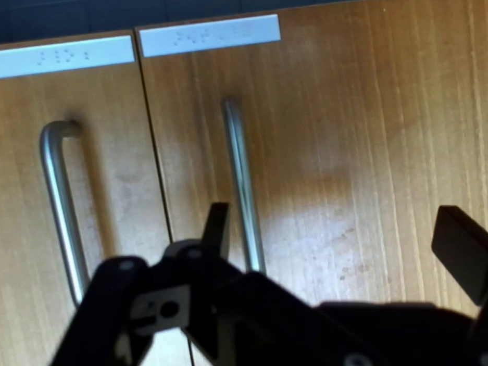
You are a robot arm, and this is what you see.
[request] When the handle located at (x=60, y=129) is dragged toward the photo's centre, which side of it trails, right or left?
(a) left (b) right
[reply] a
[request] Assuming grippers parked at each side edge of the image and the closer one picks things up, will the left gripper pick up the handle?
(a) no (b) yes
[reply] b
